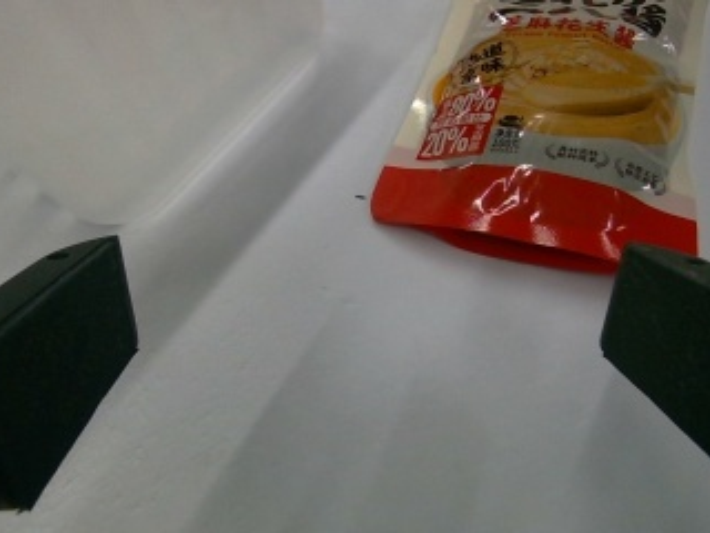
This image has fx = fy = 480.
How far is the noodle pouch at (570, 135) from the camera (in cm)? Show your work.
Actual span ≈ 9.1 cm
Opposite edges: (398, 133), (685, 137)
Span in pixels = √((685 - 398)² + (137 - 133)²) = 287 px
Depth = focal length · actual span / span in pixels = 480 · 9.1 / 287 = 15.2 cm
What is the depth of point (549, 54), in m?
0.16
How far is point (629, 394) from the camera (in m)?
0.12
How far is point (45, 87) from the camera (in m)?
0.12
